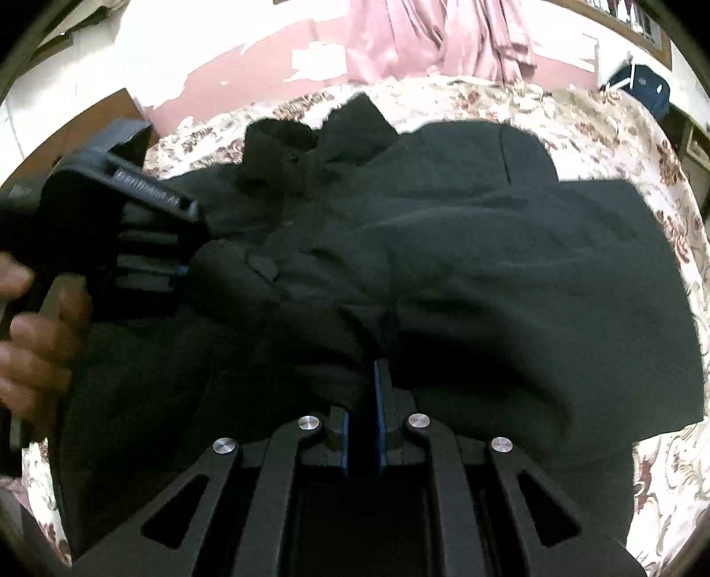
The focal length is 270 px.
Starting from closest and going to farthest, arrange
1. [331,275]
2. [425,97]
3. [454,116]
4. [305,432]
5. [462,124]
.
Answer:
[305,432] < [331,275] < [462,124] < [454,116] < [425,97]

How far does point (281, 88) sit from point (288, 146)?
2.978 ft

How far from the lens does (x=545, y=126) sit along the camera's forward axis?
0.417 metres

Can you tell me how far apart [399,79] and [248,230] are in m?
0.863

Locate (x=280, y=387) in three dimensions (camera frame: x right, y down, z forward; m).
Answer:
(-0.036, 0.041, 0.119)

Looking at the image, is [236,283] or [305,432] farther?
[236,283]

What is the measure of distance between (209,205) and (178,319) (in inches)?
7.07

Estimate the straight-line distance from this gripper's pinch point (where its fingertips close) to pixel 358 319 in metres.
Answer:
0.027

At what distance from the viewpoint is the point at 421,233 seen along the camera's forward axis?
14.7 cm

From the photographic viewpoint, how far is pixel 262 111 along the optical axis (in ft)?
2.140

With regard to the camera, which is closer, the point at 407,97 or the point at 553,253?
the point at 553,253

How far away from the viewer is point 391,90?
57.7cm

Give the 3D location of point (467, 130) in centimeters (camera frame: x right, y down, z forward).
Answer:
(10.3, -16.0, 20.6)

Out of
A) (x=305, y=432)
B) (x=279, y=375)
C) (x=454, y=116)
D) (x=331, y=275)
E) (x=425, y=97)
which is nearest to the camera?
(x=305, y=432)

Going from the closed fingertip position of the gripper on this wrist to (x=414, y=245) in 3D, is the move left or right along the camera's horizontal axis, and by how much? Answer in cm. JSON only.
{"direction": "right", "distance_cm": 3.0}

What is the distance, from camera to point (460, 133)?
0.206 m

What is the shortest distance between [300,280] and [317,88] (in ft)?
3.521

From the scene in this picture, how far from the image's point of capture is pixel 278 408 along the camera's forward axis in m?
0.114

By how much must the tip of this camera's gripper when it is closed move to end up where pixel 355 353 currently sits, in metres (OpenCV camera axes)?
(-0.003, -0.012, -0.007)

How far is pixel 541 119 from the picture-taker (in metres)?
0.433

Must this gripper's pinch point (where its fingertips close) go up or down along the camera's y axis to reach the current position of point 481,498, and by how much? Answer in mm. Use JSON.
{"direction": "down", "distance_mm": 17}

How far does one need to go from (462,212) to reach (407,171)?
84 mm

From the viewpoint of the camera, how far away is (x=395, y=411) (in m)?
0.083

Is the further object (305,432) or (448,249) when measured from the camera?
(448,249)

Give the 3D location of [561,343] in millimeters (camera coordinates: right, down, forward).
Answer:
(88, 19, 93)

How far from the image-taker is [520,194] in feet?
0.512

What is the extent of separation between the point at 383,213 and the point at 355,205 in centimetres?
3.2
